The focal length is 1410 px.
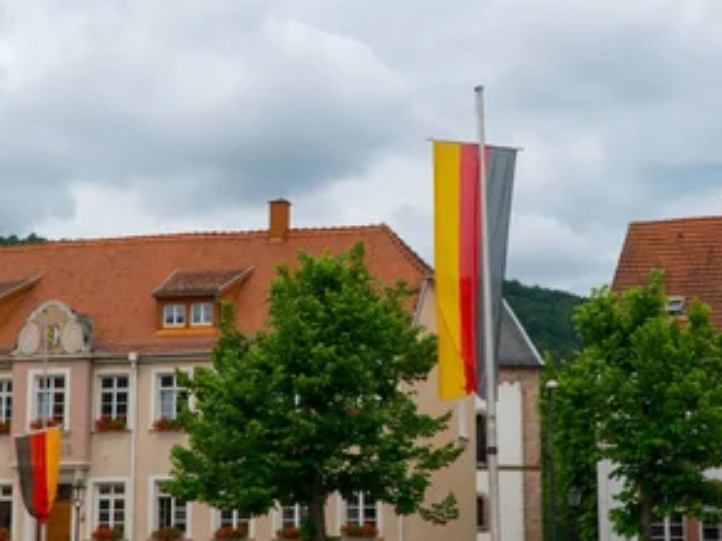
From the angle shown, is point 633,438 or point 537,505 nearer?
point 633,438

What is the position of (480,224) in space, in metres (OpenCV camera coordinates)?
(1.85, -0.71, 21.95)

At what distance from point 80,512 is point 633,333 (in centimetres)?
1719

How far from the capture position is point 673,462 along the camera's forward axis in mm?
32776

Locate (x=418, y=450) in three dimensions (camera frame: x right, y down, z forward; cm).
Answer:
(130, 409, 3192)

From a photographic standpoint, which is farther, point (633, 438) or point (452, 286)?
point (633, 438)

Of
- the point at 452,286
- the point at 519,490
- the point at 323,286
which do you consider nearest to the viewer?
the point at 452,286

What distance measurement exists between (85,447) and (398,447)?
13.5m

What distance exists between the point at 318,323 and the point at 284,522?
35.0 feet

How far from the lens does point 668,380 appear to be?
32904 millimetres

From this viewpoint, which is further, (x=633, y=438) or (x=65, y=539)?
(x=65, y=539)

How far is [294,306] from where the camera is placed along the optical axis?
31.8 metres

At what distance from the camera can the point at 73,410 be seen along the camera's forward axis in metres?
41.9

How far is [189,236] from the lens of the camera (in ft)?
154

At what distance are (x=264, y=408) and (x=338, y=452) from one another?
76.2 inches

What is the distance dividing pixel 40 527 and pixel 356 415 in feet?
37.8

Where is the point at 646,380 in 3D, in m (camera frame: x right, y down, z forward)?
(6.71, 2.60, 32.95)

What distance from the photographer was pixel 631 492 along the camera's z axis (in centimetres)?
3402

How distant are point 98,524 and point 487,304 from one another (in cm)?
2318

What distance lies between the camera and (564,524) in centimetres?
6659

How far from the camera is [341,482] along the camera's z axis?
3174cm

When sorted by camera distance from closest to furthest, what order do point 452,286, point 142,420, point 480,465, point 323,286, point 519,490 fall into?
point 452,286
point 323,286
point 142,420
point 480,465
point 519,490

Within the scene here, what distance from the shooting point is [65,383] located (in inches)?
1670
